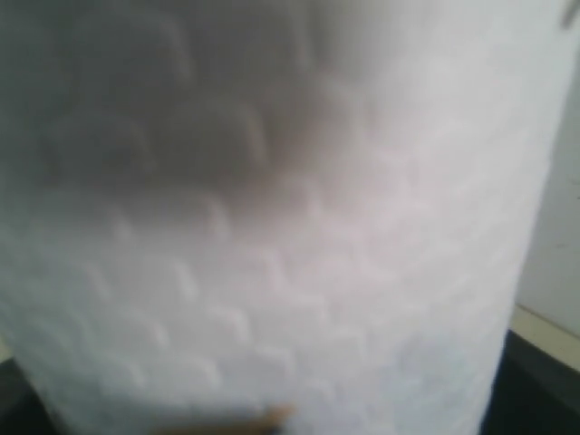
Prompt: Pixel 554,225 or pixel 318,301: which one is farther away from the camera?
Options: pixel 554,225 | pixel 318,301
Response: pixel 554,225

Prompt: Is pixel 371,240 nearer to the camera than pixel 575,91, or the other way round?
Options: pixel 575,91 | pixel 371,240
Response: pixel 371,240

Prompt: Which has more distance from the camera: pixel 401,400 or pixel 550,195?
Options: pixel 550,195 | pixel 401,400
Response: pixel 550,195

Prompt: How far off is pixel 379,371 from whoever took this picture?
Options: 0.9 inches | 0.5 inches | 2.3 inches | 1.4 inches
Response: 2.3 inches

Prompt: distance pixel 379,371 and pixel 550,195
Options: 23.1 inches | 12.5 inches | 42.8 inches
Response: 12.5 inches

